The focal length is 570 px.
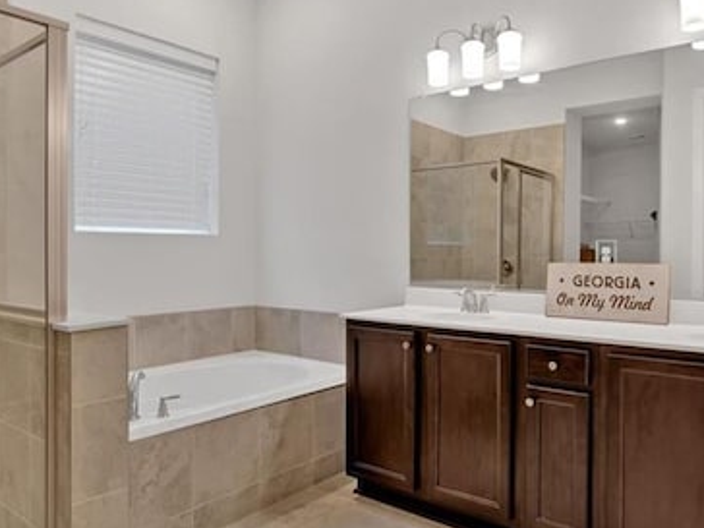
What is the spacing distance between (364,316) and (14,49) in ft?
5.64

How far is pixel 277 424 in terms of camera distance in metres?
2.76

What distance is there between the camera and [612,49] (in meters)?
2.41

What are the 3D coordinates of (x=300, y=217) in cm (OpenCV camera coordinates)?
(-31, -29, 365)

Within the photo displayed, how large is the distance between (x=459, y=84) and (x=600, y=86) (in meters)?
0.74

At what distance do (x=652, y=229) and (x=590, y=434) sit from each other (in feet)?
3.03

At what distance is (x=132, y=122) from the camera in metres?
3.38

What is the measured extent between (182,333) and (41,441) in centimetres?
137

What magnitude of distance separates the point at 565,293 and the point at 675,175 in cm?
67

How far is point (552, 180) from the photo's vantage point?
2.57 m

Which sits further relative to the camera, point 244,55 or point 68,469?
point 244,55

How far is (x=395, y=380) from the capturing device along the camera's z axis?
8.42 feet

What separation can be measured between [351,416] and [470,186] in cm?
128

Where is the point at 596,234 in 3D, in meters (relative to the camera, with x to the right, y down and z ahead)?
(1.08, -0.13, 2.42)

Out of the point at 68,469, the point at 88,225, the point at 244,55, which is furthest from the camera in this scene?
the point at 244,55

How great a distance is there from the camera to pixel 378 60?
3.27 meters

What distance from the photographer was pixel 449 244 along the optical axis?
2963 mm

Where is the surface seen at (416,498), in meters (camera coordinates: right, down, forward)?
(0.29, 1.03, 2.52)

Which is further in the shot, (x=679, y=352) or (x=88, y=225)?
(x=88, y=225)

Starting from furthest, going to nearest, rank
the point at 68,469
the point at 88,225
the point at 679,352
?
the point at 88,225, the point at 68,469, the point at 679,352

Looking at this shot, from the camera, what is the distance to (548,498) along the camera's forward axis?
206cm

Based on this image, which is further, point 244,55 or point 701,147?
point 244,55

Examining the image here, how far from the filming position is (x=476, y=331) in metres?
2.27
